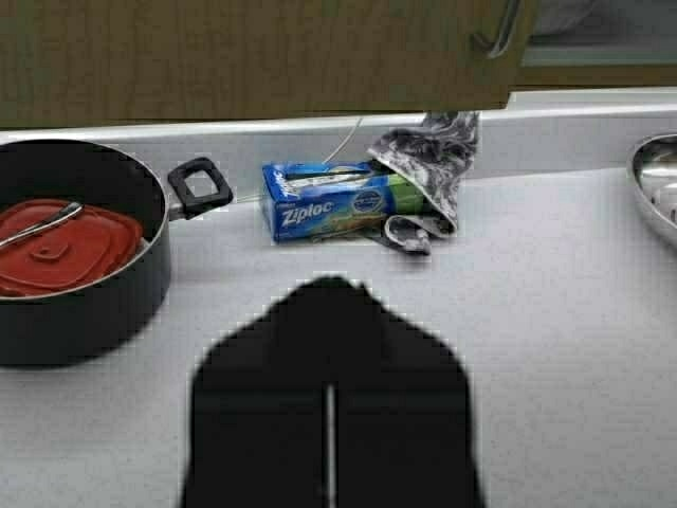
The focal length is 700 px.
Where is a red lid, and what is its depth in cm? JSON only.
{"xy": [76, 253], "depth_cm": 71.3}
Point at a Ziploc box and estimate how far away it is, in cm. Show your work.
Pixel: (318, 198)
Edges: (261, 202), (423, 200)
Span in pixels = √((423 - 261)² + (202 - 200)²) = 162 px
Actual span ≈ 18.6 cm
Distance = focal length × actual span / span in pixels = 700 × 18.6 / 162 = 80.4 cm
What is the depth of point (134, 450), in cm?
59.0
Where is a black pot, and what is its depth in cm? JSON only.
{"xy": [71, 327], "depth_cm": 60.6}
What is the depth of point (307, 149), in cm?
81.4
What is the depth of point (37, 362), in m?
0.63
